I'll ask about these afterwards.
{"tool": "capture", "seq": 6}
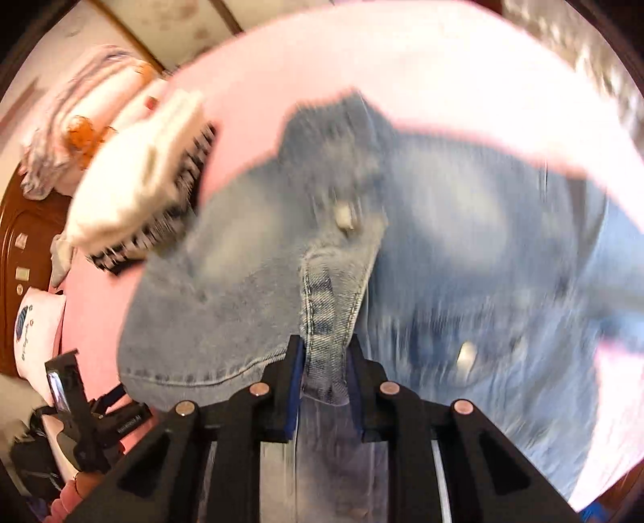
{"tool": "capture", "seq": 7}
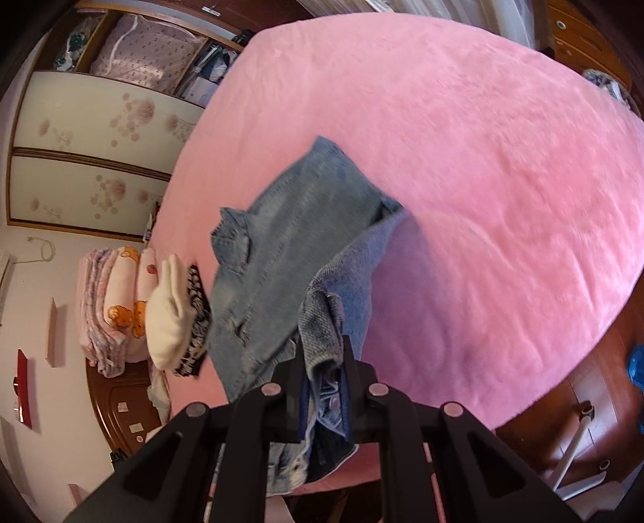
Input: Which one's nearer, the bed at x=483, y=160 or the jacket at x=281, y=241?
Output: Should be the bed.
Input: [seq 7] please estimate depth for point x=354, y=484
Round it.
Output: Somewhere near 0.30 meters.
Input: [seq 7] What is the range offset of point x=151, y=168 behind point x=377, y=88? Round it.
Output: 1.33 meters more distance.
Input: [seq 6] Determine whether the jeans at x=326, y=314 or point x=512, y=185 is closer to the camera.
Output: The jeans at x=326, y=314 is closest.
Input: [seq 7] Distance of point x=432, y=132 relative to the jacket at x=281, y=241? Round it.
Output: roughly 0.31 meters
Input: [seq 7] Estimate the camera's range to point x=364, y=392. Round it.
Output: Its depth is about 0.07 meters.
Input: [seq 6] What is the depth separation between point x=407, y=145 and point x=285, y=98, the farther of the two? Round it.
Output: It's 0.14 meters farther away.
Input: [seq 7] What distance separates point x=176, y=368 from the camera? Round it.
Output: It's roughly 0.63 meters from the lens.
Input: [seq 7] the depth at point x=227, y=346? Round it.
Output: Depth: 0.54 meters.
